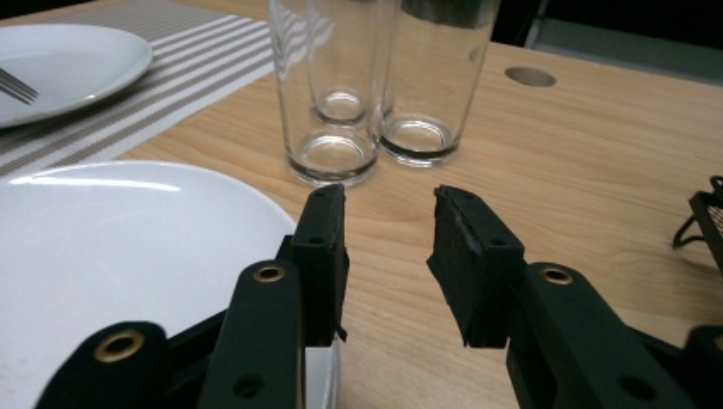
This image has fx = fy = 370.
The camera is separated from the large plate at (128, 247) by 17.0 centimeters.
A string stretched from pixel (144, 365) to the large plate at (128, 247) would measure 14.1 centimeters.
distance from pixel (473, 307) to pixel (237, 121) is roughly 24.0 centimeters
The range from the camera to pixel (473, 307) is 7.8 centimeters.
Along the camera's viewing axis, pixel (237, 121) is 27.2 centimeters out.
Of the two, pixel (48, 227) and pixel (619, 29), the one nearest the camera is pixel (48, 227).
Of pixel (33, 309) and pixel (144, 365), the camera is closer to pixel (144, 365).
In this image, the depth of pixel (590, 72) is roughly 38.5 centimeters.
